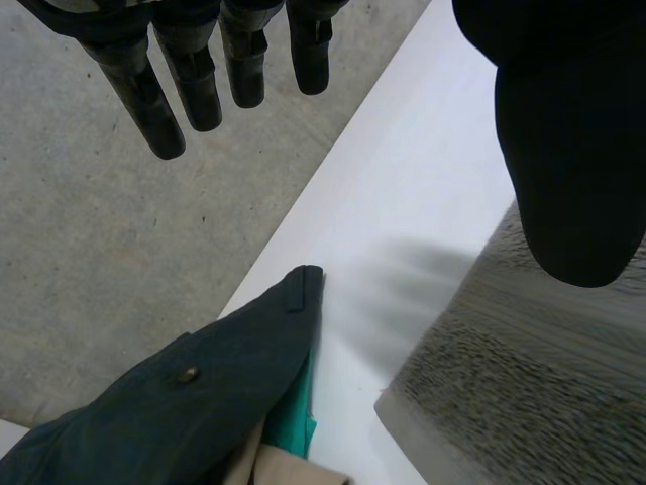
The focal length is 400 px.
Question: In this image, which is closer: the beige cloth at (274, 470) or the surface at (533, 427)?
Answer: It's the surface at (533, 427).

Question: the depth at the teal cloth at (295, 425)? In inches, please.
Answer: Close to 10.2 inches.

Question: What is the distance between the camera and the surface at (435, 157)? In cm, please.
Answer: It's roughly 34.1 centimetres from the lens.

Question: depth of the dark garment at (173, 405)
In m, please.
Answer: 0.257 metres.

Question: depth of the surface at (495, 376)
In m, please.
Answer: Looks like 0.183 metres.

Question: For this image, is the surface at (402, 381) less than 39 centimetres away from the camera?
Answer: yep

